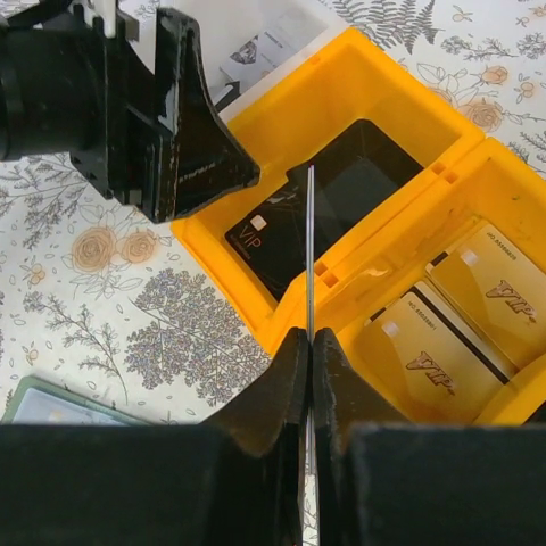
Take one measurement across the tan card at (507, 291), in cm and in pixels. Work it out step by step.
Actual size: about 5.6 cm
Edge pixels: (473, 326), (534, 265)
Apparent size = sqrt((534 - 473)^2 + (326 - 265)^2) = 86 px
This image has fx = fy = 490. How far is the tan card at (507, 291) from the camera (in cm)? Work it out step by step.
Distance from the camera = focal length * actual size / apparent size = 490 * 5.6 / 86 = 31.9 cm
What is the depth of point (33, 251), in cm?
40.7
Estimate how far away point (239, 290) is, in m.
0.310
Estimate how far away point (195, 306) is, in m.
0.365
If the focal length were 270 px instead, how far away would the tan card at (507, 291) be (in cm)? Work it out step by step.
Distance from the camera = focal length * actual size / apparent size = 270 * 5.6 / 86 = 17.6 cm
